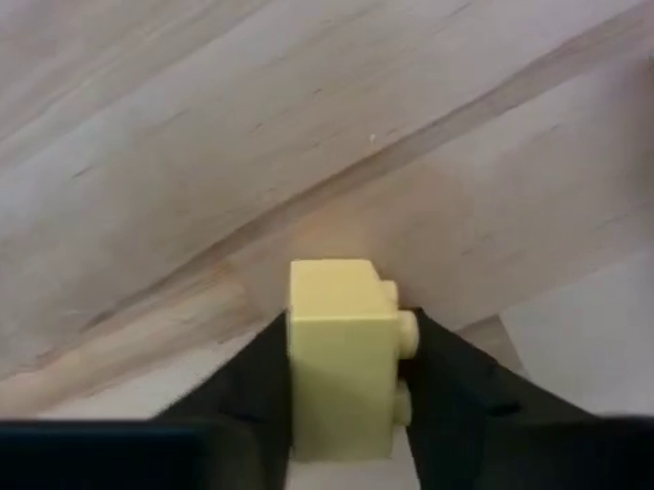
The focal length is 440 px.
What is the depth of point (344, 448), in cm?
8.6
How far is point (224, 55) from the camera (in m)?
0.096
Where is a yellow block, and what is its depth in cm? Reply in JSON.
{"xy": [338, 361], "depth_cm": 8.2}
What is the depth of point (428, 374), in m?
0.079
